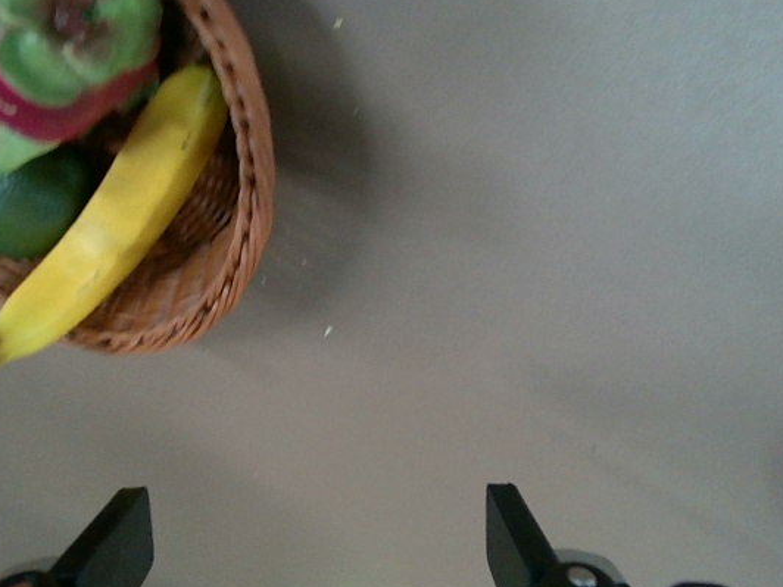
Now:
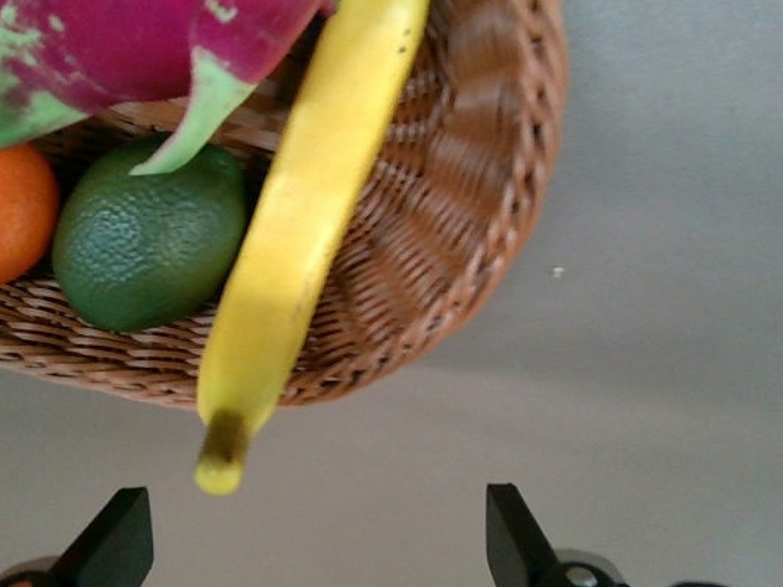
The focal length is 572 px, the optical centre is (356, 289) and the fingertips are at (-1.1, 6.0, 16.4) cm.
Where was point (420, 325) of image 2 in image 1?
[163, 328]
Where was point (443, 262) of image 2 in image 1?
[200, 293]
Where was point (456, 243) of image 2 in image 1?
[205, 283]
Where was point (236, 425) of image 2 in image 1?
out of view
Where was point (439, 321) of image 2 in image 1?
[177, 330]
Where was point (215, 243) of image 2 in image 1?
[49, 220]
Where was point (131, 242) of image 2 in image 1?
out of view
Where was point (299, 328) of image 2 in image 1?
[79, 301]
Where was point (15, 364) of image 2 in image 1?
out of view
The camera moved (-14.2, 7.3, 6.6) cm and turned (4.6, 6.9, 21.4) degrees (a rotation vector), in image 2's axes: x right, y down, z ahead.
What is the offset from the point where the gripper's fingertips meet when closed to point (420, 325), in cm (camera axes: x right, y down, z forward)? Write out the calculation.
In image 1: (163, 328)
Lens distortion: small
Corrected for the turn = (163, 328) rotated by (-4.6, -6.9, -21.4) degrees = (120, 462)
Disparity in x = 120 - 420 = -300 px
Pixels from centre = 120 - 356 = -236 px
Depth = (focal length * move right - pixels from centre * move ahead) / disparity = (572 * (-14.2) - (-236) * 6.6) / (-300) = (-8122.4 - (-1557.6)) / (-300) = -6564.8 / (-300) = 21.9 cm
Right of the camera = (x - centre x) * depth / focal length = (420 - 356) * 21.9 / 572 = 2.5 cm
Down from the camera = (y - centre y) * depth / focal length = (325 - 289) * 21.9 / 572 = 1.4 cm
Offset = (right, down, depth) - fingertips = (2.5, 1.4, 21.9) - (-1.1, 6.0, 16.4) = (3.6, -4.6, 5.5) cm
Between the fingers? no
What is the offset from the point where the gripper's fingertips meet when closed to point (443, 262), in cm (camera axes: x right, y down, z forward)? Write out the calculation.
In image 1: (200, 293)
Lens distortion: small
Corrected for the turn = (200, 293) rotated by (-4.6, -6.9, -21.4) degrees = (145, 412)
Disparity in x = 145 - 443 = -298 px
Pixels from centre = 145 - 356 = -211 px
Depth = (focal length * move right - pixels from centre * move ahead) / disparity = (572 * (-14.2) - (-211) * 6.6) / (-298) = (-8122.4 - (-1392.6)) / (-298) = -6729.8 / (-298) = 22.6 cm
Right of the camera = (x - centre x) * depth / focal length = (443 - 356) * 22.6 / 572 = 3.4 cm
Down from the camera = (y - centre y) * depth / focal length = (262 - 289) * 22.6 / 572 = -1.1 cm
Offset = (right, down, depth) - fingertips = (3.4, -1.1, 22.6) - (-1.1, 6.0, 16.4) = (4.5, -7.1, 6.2) cm
Between the fingers? no
